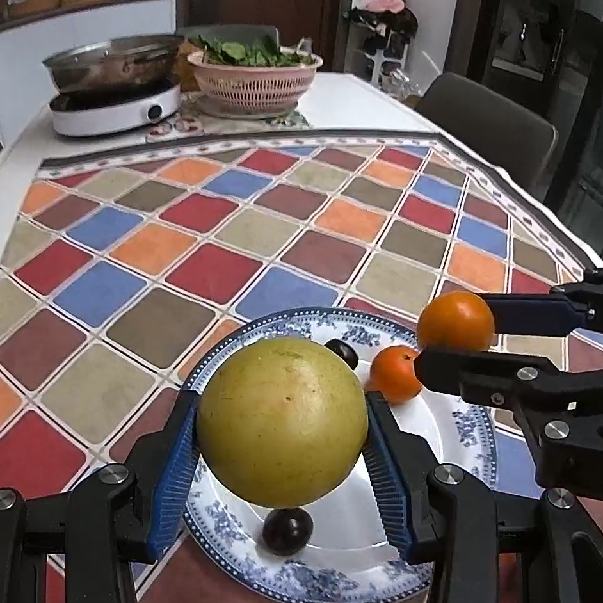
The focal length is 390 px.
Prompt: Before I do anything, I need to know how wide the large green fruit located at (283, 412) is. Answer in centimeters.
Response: 4.4

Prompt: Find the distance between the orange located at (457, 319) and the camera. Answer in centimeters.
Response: 13.9

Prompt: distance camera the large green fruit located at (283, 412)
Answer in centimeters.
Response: 8.7

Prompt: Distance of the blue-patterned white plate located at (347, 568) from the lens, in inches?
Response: 7.1

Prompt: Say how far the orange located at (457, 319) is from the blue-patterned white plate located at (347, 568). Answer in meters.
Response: 0.150

